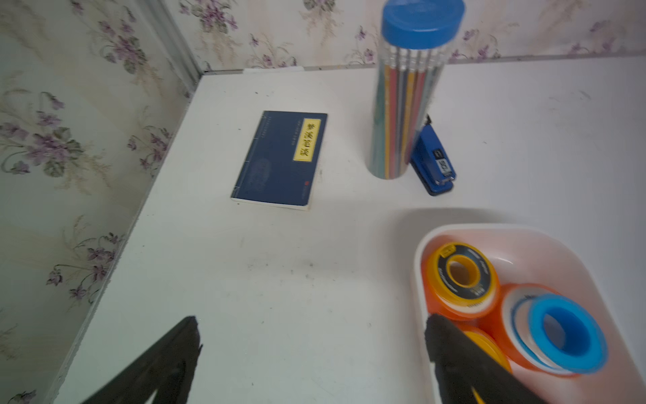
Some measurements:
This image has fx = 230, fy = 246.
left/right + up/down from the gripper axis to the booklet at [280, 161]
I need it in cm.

6.7cm left, then 3.2cm down

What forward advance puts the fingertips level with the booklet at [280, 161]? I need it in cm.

30.8cm

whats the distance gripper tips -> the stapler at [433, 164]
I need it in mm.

285mm

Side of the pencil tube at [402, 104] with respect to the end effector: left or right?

right

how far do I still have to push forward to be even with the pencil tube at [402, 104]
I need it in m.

0.197m

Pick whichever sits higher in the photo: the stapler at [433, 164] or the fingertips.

the stapler at [433, 164]

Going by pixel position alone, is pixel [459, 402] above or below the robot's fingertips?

below

